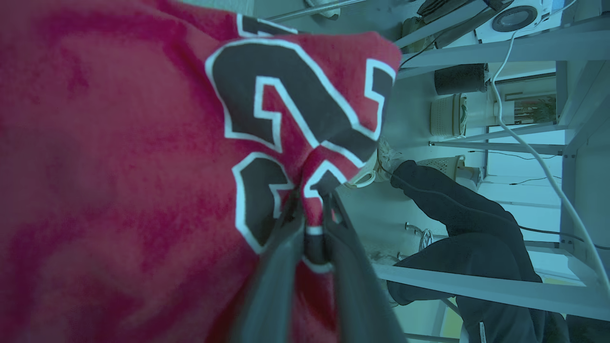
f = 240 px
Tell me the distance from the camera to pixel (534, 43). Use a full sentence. The photo places pixel (534, 43) at a depth of 43.5 cm.
